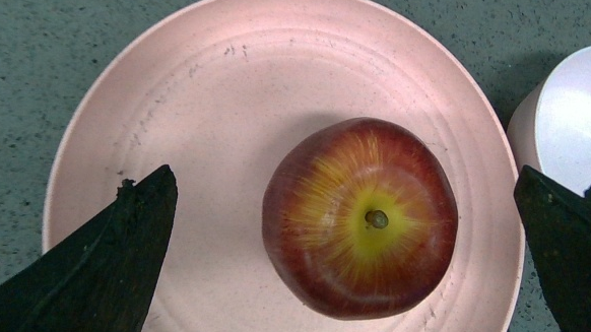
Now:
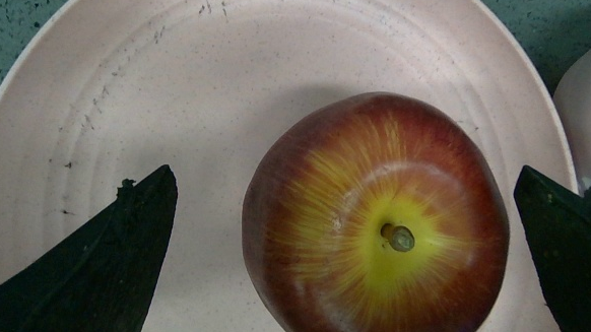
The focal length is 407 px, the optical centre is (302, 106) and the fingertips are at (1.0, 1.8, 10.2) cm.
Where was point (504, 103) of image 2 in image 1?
[467, 129]
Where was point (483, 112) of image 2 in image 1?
[451, 136]
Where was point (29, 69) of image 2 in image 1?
[97, 97]
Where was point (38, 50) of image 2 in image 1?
[104, 82]
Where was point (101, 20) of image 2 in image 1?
[150, 59]
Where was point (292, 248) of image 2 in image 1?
[302, 223]
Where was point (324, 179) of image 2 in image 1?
[325, 175]
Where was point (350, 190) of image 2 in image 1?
[343, 184]
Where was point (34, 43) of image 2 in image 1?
[101, 77]
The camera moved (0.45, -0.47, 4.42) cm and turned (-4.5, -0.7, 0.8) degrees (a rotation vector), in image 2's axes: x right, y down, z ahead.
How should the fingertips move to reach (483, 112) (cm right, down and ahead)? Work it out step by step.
In image 1: (451, 136)
Lens distortion: small
Corrected for the turn = (451, 136) rotated by (4.5, 0.7, -0.8) degrees = (456, 102)
Parallax in x = 456 - 483 = -27 px
Pixels from centre = 456 - 302 = 154 px
Depth = (focal length × move right - pixels from centre × move ahead) / parallax = (407 × 0.45 - 154 × 4.42) / (-27) = (183.15 - 680.68) / (-27) = -497.53 / (-27) = 18.4 cm
Right of the camera = (x - centre x) × depth / focal length = (483 - 302) × 18.4 / 407 = 8.2 cm
Down from the camera = (y - centre y) × depth / focal length = (112 - 106) × 18.4 / 407 = 0.3 cm
Offset = (right, down, depth) - fingertips = (8.2, 0.3, 18.4) - (1.0, 1.8, 10.2) = (7.2, -1.5, 8.2) cm
Is that point where the fingertips would close? no
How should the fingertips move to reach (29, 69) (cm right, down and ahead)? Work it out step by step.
In image 1: (97, 97)
Lens distortion: small
Corrected for the turn = (97, 97) rotated by (4.5, 0.7, -0.8) degrees = (102, 68)
Parallax in x = 102 - 29 = 73 px
Pixels from centre = 102 - 302 = -200 px
Depth = (focal length × move right - pixels from centre × move ahead) / parallax = (407 × 0.45 - (-200) × 4.42) / 73 = (183.15 - (-884)) / 73 = 1067.15 / 73 = 14.6 cm
Right of the camera ≈ -9.9 cm
Down from the camera ≈ -1.4 cm
Offset = (right, down, depth) - fingertips = (-9.9, -1.4, 14.6) - (1.0, 1.8, 10.2) = (-10.9, -3.2, 4.4) cm
Is that point where the fingertips would close? no
